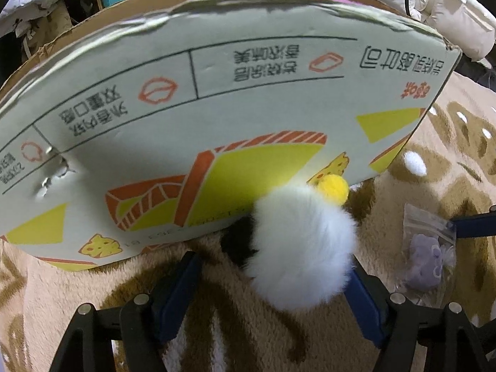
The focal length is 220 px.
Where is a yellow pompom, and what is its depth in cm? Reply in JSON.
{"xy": [334, 187], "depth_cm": 9.7}
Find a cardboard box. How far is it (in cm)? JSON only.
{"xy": [141, 132], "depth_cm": 4.4}
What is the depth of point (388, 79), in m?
0.060
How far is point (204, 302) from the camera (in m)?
0.105
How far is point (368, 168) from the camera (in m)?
0.126
